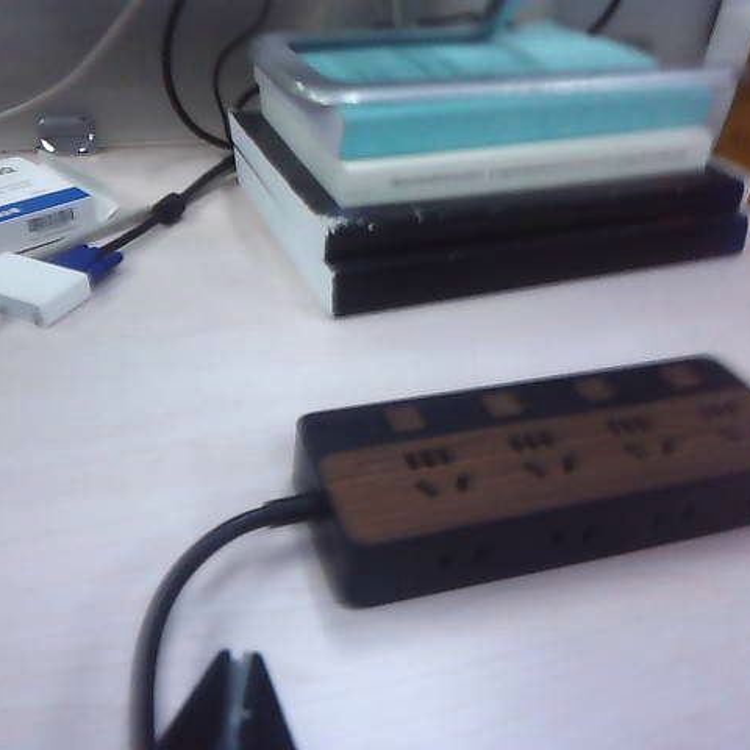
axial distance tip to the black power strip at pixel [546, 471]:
139 millimeters
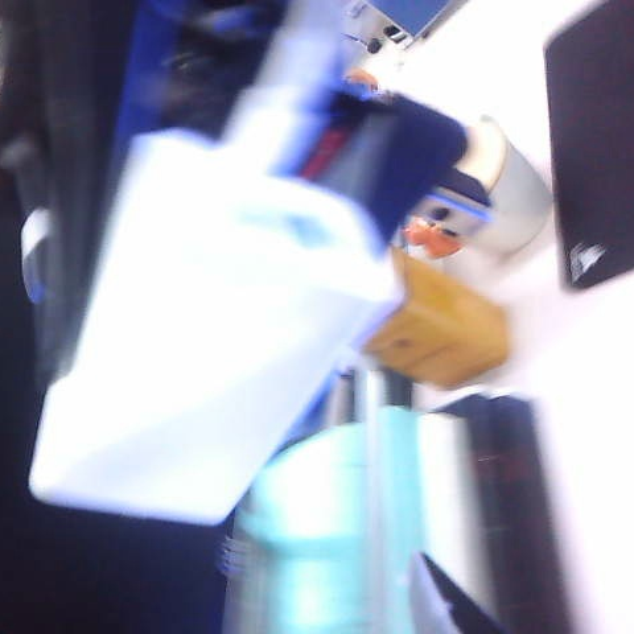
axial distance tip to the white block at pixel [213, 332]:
18 millimeters
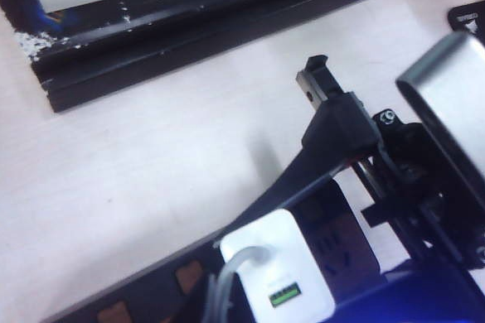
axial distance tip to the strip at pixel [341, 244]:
108 millimeters
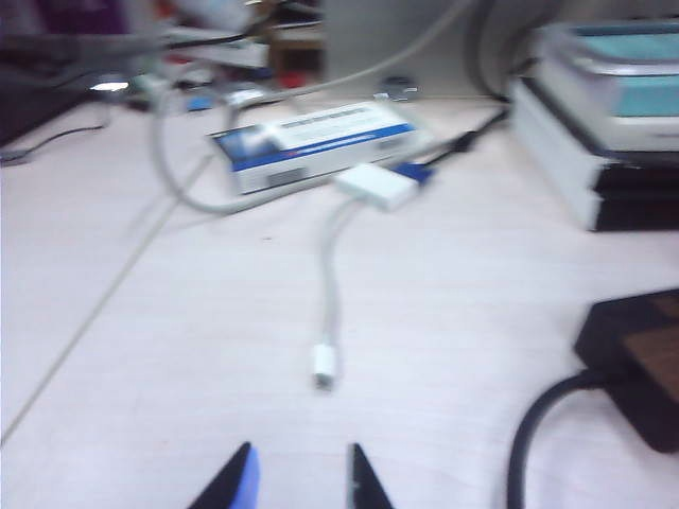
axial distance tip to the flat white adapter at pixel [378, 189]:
298 millimeters
